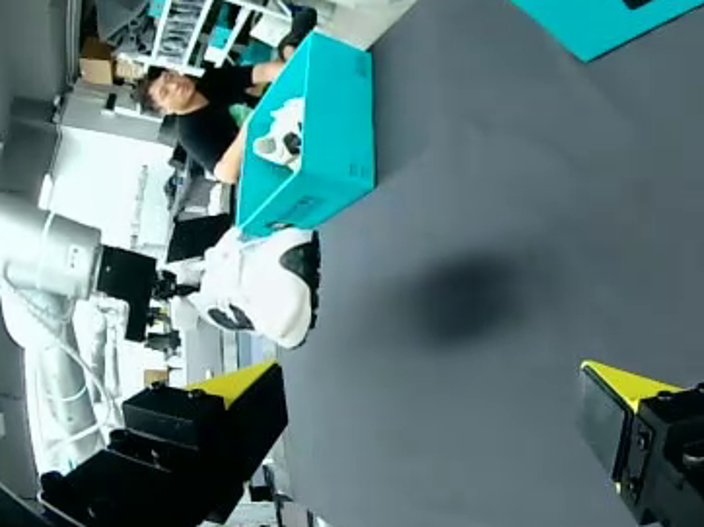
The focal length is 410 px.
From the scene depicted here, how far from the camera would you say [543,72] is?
393 millimetres

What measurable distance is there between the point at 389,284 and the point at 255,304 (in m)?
0.290

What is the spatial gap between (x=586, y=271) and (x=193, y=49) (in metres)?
4.284

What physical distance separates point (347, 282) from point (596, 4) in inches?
22.97

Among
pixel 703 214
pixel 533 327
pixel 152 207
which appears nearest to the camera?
pixel 703 214

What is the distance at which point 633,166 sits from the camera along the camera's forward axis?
0.991 ft

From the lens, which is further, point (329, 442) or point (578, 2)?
point (329, 442)

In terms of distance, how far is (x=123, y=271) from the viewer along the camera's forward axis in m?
0.468

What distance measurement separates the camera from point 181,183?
3890 mm

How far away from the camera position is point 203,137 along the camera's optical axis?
1.598 m

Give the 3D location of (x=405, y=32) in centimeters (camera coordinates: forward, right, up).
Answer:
(64.7, 8.3, 41.5)

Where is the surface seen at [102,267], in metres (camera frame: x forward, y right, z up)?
(0.451, -0.321, -0.014)

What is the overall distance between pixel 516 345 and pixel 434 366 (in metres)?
0.139

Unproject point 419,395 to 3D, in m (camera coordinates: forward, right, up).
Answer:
(0.544, 0.087, -0.186)

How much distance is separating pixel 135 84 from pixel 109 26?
172.3 cm

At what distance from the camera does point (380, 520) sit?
60.9 cm

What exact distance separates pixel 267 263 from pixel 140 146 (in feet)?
16.255

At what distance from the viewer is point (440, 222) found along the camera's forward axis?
0.531 m

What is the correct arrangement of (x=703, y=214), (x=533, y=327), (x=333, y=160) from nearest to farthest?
(x=703, y=214) → (x=533, y=327) → (x=333, y=160)

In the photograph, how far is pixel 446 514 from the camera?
1.568 feet

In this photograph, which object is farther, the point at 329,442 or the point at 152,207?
the point at 152,207

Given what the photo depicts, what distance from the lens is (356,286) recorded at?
0.702 metres

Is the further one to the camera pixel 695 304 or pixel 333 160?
pixel 333 160
